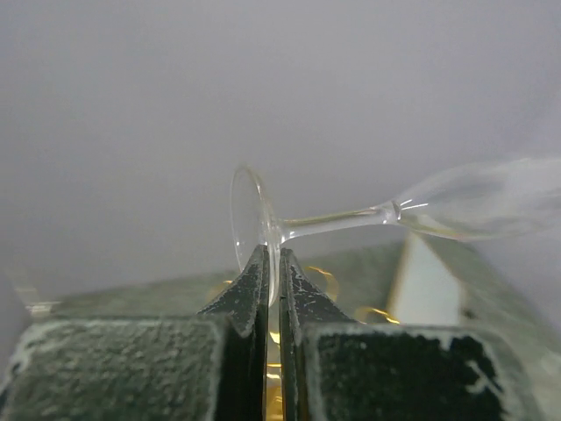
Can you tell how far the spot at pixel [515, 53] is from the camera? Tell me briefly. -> Somewhere near 28.0 in.
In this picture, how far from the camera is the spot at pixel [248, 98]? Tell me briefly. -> Maybe 23.8 in.
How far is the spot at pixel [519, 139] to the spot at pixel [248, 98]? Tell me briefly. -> Roughly 29.1 in.
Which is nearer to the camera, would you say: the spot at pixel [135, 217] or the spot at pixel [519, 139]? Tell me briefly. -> The spot at pixel [135, 217] is closer.
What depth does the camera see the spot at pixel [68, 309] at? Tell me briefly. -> Depth: 28.7 in.
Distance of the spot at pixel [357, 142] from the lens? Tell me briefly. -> About 29.0 in from the camera.
